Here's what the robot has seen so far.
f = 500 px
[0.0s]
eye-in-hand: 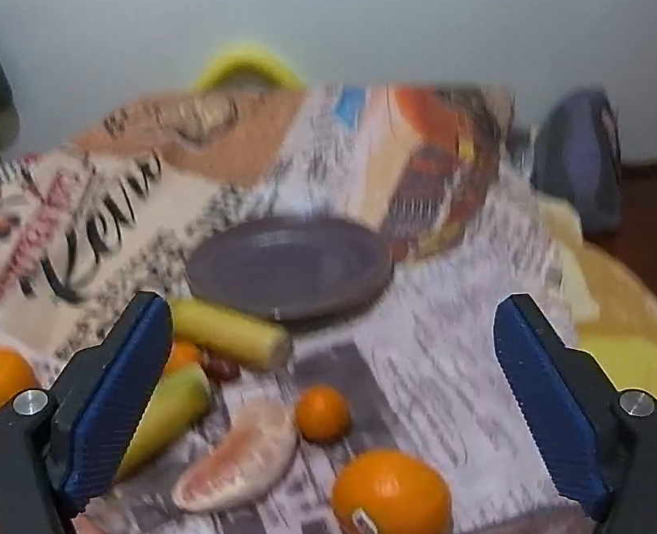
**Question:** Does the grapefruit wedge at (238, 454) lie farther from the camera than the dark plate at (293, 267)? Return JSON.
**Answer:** {"answer": false}

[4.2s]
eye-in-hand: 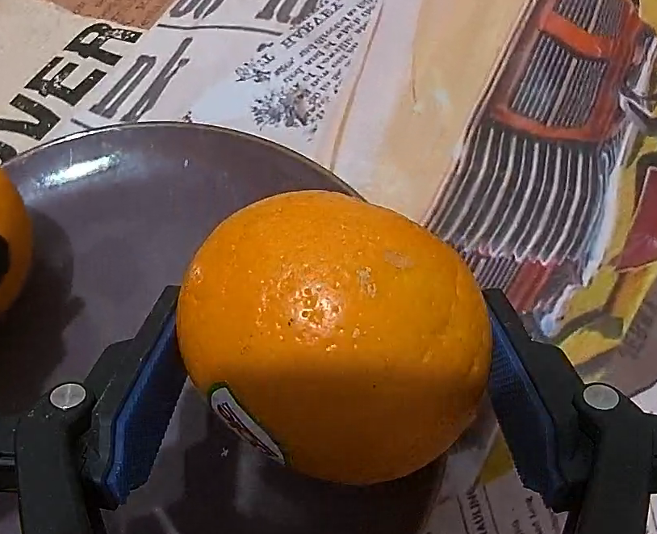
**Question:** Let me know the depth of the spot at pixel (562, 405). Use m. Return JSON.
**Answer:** {"answer_m": 0.075}

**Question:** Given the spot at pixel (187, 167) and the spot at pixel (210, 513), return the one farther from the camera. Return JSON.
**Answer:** {"answer": "spot at pixel (187, 167)"}

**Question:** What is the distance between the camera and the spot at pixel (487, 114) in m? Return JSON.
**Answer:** {"answer_m": 0.185}

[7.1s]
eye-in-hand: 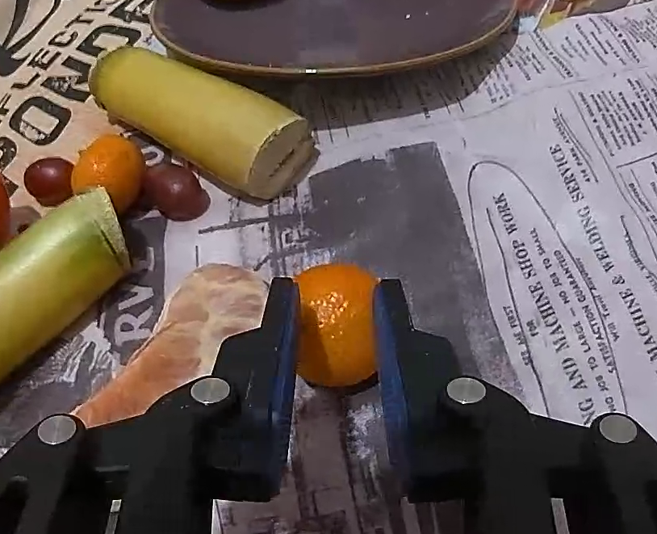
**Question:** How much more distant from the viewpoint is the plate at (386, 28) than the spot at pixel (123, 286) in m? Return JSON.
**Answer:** {"answer_m": 0.050}

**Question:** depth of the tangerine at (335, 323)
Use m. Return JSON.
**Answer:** {"answer_m": 0.135}

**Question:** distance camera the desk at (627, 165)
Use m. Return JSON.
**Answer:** {"answer_m": 0.178}

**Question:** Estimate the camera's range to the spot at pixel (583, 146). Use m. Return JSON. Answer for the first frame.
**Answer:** {"answer_m": 1.350}

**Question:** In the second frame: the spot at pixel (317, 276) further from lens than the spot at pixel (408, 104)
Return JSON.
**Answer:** {"answer": false}

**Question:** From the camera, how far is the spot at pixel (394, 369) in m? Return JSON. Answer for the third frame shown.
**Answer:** {"answer_m": 0.090}

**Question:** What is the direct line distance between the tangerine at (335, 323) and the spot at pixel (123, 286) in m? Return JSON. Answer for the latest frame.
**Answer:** {"answer_m": 0.090}

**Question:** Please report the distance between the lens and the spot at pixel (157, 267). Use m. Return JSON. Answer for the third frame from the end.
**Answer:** {"answer_m": 0.496}

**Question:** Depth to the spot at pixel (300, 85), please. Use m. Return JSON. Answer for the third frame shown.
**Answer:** {"answer_m": 0.218}

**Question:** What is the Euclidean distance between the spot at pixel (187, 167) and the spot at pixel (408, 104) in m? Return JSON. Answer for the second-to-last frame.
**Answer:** {"answer_m": 0.089}

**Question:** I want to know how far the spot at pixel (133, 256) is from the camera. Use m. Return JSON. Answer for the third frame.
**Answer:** {"answer_m": 0.185}

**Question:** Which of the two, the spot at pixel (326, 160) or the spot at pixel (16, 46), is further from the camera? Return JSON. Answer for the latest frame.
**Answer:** {"answer": "spot at pixel (16, 46)"}

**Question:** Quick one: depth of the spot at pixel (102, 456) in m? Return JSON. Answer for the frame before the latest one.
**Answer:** {"answer_m": 0.070}

